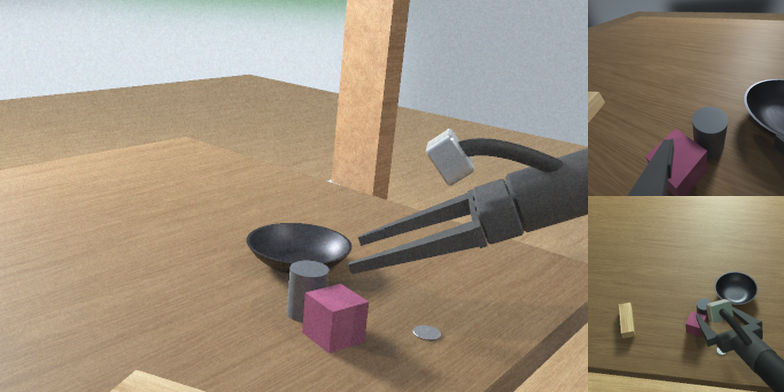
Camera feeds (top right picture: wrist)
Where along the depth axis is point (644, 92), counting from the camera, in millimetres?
about 264 mm

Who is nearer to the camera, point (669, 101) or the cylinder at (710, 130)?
the cylinder at (710, 130)

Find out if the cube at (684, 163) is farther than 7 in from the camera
no

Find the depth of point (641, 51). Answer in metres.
about 0.413 m

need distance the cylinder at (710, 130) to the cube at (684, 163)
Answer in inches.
about 1.5 in

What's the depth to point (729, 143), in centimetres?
about 17.5 cm

